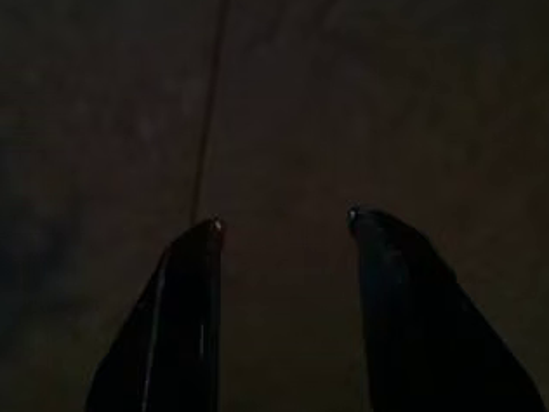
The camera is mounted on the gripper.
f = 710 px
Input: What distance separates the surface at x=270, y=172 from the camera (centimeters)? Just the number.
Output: 35.4
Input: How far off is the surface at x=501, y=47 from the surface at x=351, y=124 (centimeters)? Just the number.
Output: 7.6
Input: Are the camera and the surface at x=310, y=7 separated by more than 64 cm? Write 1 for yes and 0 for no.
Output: 0
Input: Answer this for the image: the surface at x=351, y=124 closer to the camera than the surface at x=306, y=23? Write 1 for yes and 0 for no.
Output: 0
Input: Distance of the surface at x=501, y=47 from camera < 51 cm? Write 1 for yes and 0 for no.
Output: 1
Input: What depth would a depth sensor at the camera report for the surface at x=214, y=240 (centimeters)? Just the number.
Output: 10.2
